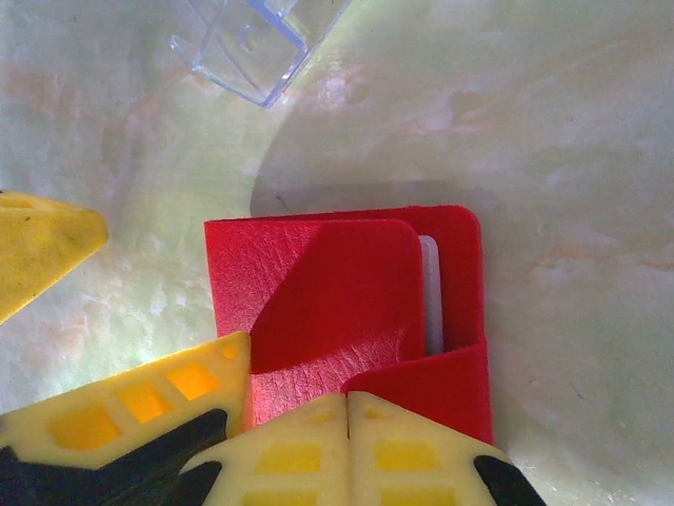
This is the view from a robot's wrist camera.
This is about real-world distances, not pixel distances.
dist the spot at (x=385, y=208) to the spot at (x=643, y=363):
65 mm.
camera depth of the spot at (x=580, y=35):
81 mm.
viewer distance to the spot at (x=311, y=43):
112 mm.
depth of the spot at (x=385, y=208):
107 mm.
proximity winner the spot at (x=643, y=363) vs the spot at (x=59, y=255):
The spot at (x=643, y=363).
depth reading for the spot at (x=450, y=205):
98 mm.
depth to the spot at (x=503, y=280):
94 mm.
